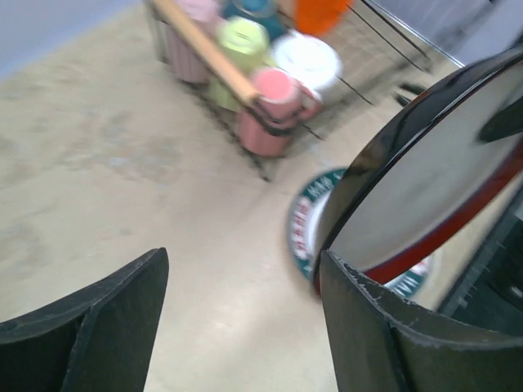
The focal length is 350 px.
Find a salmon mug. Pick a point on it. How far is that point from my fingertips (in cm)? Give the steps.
Where the fingertips would meet: pixel (242, 256), depth: about 14.8 cm
Salmon mug: pixel (290, 104), depth: about 43.0 cm
Forward = object depth - fingertip depth = 43.0 - 14.8 = 28.2 cm
Right of the fingertips: about 4.4 cm
Down from the fingertips: about -13.8 cm
Distance = sqrt(forward^2 + right^2 + down^2) = sqrt(28.2^2 + 4.4^2 + (-13.8)^2) = 31.7 cm
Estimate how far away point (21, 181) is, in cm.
48.3
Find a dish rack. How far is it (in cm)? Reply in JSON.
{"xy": [382, 52], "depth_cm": 64.4}
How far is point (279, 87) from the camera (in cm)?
42.6
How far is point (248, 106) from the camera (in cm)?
36.1
